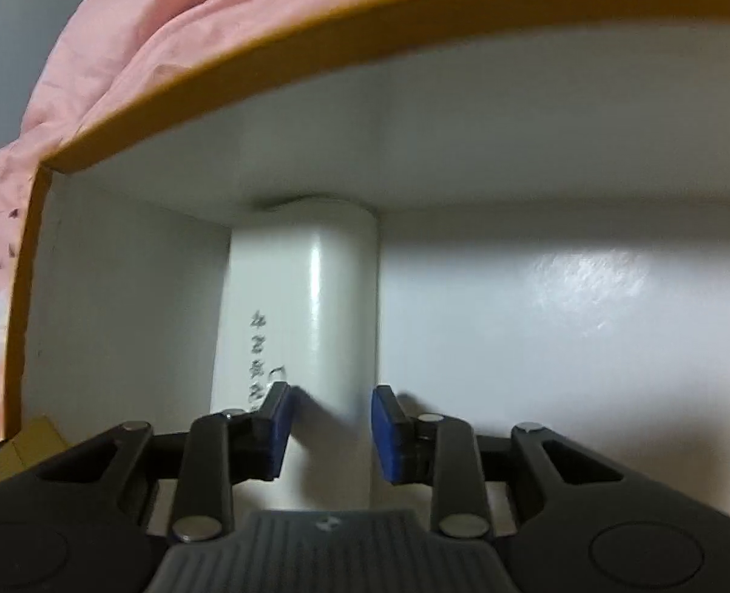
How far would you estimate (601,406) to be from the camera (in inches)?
5.35

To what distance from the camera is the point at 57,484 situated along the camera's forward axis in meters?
0.056

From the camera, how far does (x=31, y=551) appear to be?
4.0cm

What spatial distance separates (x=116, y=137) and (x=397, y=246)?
0.112m

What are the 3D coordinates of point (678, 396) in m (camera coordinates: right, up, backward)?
(0.104, -0.033, -0.122)

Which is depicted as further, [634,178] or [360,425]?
[360,425]

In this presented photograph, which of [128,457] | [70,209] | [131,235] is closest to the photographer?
[128,457]

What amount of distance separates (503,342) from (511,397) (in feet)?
0.066

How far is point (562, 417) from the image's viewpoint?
142 mm

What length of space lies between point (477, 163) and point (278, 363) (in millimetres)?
96

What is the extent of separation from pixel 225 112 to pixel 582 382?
0.447 feet

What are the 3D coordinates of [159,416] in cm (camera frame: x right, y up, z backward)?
(-9.4, -5.6, -18.9)

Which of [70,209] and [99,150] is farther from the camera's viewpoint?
[70,209]

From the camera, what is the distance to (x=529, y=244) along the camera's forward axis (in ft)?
0.500

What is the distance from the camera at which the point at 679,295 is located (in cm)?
12.4

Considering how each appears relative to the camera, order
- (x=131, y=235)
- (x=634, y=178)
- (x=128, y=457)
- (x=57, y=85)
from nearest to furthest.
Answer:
(x=128, y=457) < (x=634, y=178) < (x=131, y=235) < (x=57, y=85)

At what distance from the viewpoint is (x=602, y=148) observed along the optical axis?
3.90 inches

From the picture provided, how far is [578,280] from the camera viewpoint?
143 mm

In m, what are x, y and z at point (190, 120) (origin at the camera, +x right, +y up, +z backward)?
(-0.044, 0.045, -0.103)

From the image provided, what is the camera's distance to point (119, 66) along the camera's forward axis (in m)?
0.292

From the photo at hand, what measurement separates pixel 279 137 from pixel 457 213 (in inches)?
3.12

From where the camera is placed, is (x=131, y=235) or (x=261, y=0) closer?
(x=131, y=235)

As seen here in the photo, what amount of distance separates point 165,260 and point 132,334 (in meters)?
0.037
